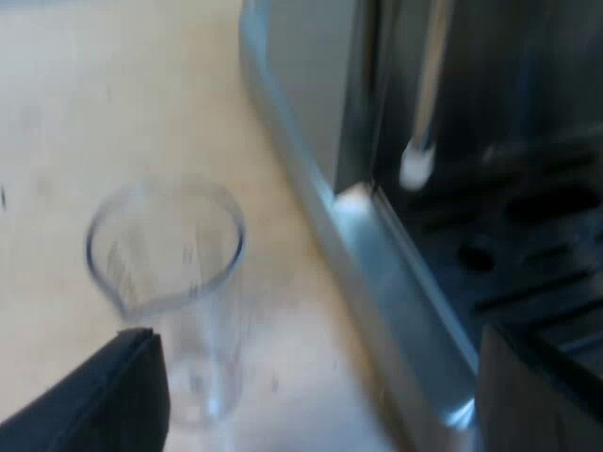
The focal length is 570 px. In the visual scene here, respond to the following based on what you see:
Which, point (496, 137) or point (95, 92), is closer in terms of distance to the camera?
point (496, 137)

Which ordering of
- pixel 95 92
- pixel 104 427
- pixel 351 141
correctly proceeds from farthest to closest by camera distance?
1. pixel 95 92
2. pixel 351 141
3. pixel 104 427

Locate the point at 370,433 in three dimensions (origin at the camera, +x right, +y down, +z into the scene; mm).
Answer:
(30, 93, 275)

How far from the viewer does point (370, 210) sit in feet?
0.943

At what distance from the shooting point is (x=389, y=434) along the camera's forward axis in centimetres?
27.5

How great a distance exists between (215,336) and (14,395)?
9.9cm

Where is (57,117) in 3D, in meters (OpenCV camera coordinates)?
(-0.172, -0.084, 0.394)

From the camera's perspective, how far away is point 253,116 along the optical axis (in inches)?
16.01

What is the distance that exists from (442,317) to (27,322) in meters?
0.212

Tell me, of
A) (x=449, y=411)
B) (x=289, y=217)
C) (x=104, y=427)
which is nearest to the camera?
(x=104, y=427)

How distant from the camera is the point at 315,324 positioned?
1.015 ft

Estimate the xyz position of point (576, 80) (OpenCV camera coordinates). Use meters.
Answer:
(0.136, -0.082, 0.294)

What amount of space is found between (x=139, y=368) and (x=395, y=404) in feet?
0.608

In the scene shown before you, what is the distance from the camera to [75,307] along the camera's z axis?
1.011 ft

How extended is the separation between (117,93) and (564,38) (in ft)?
0.965

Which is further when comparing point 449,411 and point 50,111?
point 50,111

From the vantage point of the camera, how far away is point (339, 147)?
0.271 m

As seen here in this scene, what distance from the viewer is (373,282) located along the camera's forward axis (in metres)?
0.266

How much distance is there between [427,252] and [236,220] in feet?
0.420

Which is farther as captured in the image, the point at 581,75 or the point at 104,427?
the point at 581,75

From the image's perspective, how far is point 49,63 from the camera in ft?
1.400

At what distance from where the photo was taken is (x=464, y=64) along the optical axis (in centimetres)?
25.4

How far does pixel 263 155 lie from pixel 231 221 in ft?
0.196
